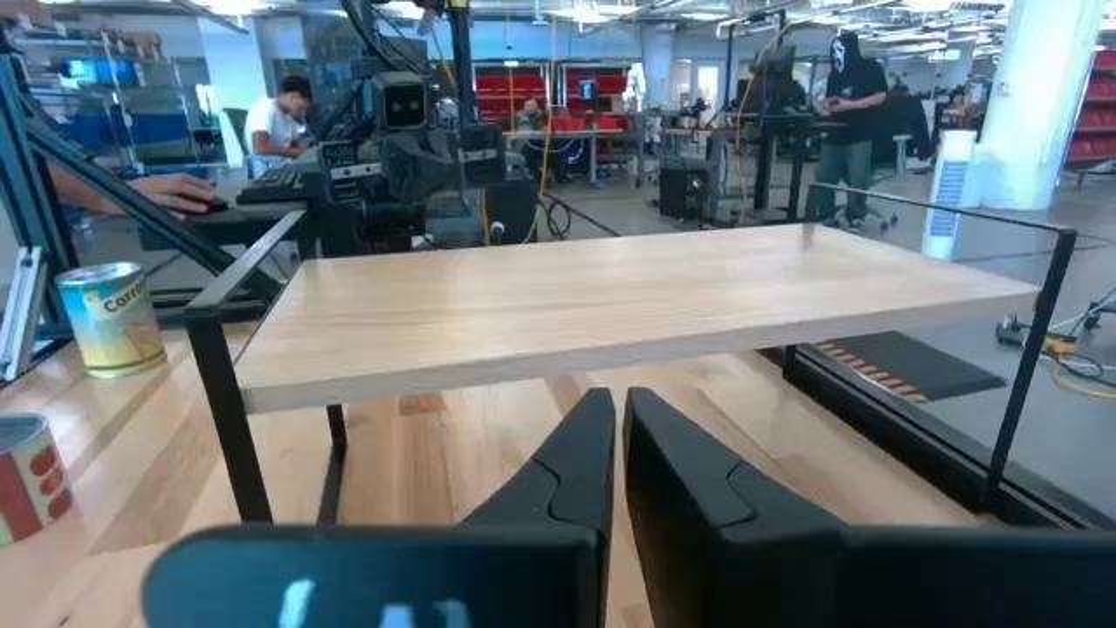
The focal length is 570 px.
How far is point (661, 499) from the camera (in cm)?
7.5
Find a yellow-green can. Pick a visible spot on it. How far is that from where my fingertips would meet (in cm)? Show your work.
Where the fingertips would meet: pixel (615, 413), depth ~ 10.9 cm
Yellow-green can: pixel (102, 288), depth ~ 55.8 cm
Forward = object depth - fingertip depth = 55.8 - 10.9 = 44.9 cm
Right of the fingertips ~ -46.9 cm
Down from the fingertips ~ -4.7 cm
Distance = sqrt(forward**2 + right**2 + down**2) = sqrt(44.9**2 + (-46.9)**2 + (-4.7)**2) = 65.1 cm
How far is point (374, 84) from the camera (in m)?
0.55
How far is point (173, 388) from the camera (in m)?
0.55
